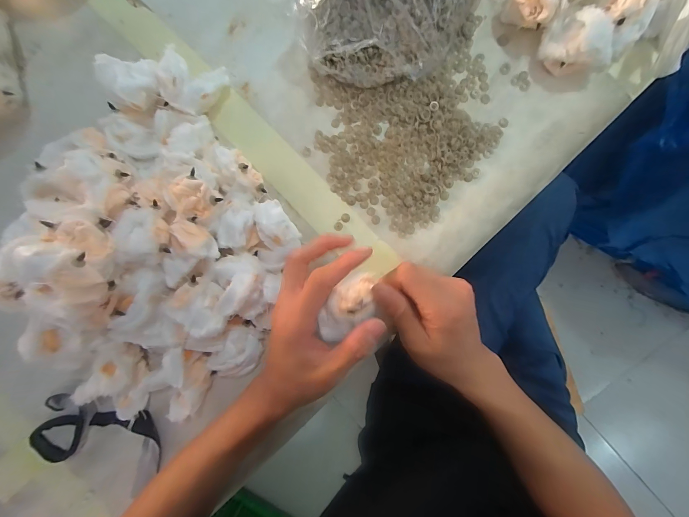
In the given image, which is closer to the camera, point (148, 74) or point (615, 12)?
point (615, 12)

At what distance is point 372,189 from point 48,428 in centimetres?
46.5

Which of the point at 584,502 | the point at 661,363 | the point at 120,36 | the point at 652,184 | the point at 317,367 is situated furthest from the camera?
the point at 661,363

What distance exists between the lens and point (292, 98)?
321 mm

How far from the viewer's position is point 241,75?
1.079ft

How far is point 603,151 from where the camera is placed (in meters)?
0.684

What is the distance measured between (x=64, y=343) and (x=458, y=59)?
47.3 cm

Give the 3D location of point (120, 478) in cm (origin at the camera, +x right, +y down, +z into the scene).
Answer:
(-26.3, 25.8, 35.2)

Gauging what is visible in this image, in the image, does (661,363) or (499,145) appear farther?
(661,363)

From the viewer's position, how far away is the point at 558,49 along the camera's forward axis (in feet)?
0.882

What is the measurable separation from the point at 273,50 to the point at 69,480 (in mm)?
543

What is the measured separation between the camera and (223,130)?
334 mm

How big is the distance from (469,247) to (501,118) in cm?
13.1

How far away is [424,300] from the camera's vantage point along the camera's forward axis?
23.3cm

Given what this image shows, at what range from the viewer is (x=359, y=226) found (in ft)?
1.034

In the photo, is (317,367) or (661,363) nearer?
(317,367)

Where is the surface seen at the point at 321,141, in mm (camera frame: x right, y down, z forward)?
(-25, -123, 317)

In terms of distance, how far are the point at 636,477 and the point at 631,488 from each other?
0.063 metres

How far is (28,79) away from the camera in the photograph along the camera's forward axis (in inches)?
13.69

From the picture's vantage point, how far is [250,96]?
1.078ft

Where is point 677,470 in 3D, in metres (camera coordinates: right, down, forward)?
(1.074, 0.685, 0.970)

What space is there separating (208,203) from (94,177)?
0.088 m

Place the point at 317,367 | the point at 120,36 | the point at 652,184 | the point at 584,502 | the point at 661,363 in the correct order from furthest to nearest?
the point at 661,363 > the point at 652,184 > the point at 120,36 > the point at 584,502 > the point at 317,367
